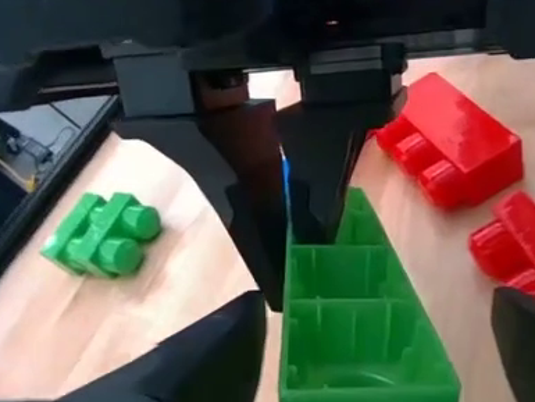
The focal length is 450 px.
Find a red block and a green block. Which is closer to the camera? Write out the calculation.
Red block: at (450, 145), depth ≈ 26.7 cm
Green block: at (102, 235), depth ≈ 34.2 cm
Depths: 26.7 < 34.2
Closer to the camera: red block
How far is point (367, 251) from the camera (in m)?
0.14
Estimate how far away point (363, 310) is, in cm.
11.4
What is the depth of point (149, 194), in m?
0.41
